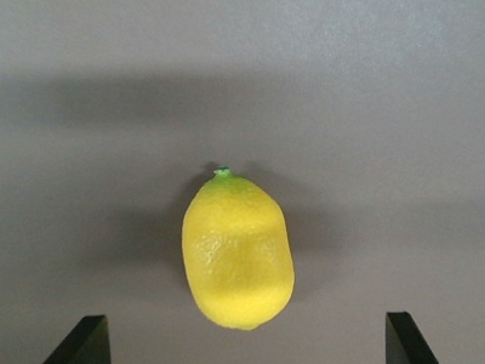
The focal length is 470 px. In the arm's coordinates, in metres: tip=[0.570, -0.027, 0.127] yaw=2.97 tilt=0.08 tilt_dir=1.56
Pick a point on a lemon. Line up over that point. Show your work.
Lemon: pixel (237, 259)
Going straight down, the gripper lands at: (254, 230)
Gap right in the picture ≈ -0.009 m
Gap up in the picture ≈ -0.013 m
Picture right, in the arm's axes = (cos(yaw), sin(yaw)) = (cos(2.97), sin(2.97)) = (-0.985, 0.171)
Picture up, in the arm's axes = (-sin(yaw), cos(yaw)) = (-0.171, -0.985)
Move = gap right × picture right + gap up × picture up = -0.009 × (-0.985, 0.171) + (-0.013) × (-0.171, -0.985) = (0.011, 0.011) m
Target = tip + move = (0.570, -0.027) + (0.011, 0.011) = (0.581, -0.016) m
Distance to move = √(0.011² + 0.011²) = 0.016 m
Lined up to begin with (within 0.02 m)? 0.016 < 0.02, so yes
